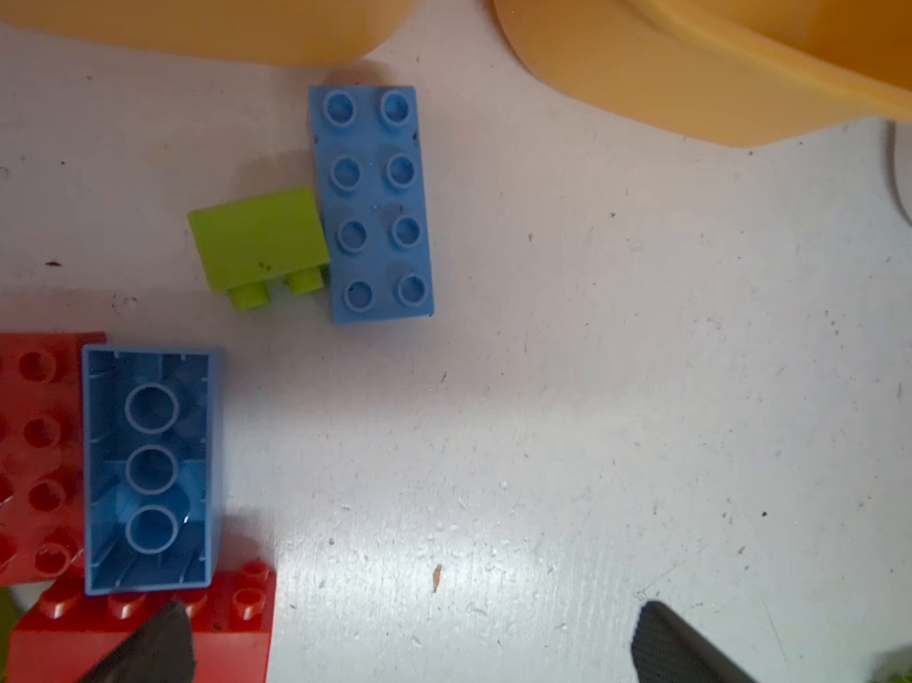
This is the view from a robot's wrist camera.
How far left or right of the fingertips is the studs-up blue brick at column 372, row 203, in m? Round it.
left by 0.01m

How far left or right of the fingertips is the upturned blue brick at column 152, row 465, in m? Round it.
left by 0.07m

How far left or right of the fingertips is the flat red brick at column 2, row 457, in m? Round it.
left by 0.11m

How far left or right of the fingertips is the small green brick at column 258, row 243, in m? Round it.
left by 0.04m

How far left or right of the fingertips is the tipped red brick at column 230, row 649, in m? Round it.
left by 0.05m

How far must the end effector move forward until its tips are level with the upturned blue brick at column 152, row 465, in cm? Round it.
4cm

